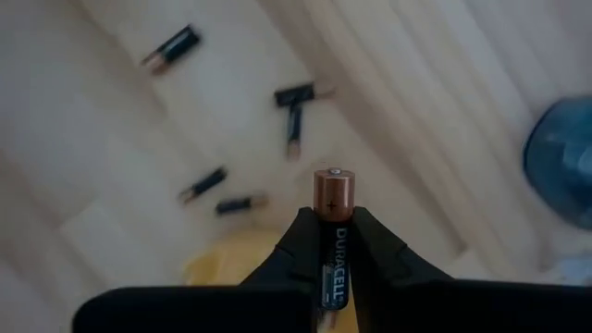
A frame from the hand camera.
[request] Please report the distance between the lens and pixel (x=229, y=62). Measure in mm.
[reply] approximately 243 millimeters
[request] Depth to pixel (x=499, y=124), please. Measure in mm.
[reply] approximately 264 millimeters
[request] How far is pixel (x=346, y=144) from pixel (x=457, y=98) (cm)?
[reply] approximately 10.5 centimeters
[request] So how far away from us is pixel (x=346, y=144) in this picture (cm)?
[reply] approximately 25.6 centimeters
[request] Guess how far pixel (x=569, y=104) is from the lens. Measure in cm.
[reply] approximately 26.3 centimeters
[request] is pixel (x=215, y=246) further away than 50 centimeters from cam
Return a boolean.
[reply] false
